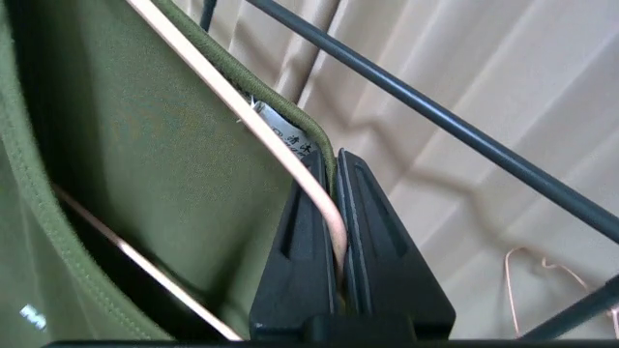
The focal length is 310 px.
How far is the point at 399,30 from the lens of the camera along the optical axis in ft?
1.638

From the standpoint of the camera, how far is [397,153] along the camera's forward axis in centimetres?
57.9

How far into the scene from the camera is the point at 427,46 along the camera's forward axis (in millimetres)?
486

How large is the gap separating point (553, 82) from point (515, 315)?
0.418 metres

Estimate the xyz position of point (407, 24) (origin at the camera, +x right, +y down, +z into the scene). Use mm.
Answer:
(160, -242, 491)

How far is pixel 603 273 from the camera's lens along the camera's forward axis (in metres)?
0.479

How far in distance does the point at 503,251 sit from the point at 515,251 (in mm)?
17

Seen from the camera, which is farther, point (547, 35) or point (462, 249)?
point (462, 249)

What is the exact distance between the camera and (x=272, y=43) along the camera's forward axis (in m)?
0.603

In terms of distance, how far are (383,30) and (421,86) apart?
0.112 meters

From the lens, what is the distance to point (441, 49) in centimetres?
47.7

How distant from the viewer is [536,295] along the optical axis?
0.540 meters

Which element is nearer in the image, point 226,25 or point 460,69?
point 460,69

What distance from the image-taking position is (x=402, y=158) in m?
0.576

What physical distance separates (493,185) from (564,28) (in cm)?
24.1

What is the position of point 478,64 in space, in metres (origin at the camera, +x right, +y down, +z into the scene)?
(0.254, -0.167, 0.458)

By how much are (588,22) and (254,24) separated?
1.701 ft

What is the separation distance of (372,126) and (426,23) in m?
0.190

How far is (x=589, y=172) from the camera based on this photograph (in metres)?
0.436

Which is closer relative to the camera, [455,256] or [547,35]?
[547,35]

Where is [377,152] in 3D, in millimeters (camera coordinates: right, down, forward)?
(137, -46, 604)
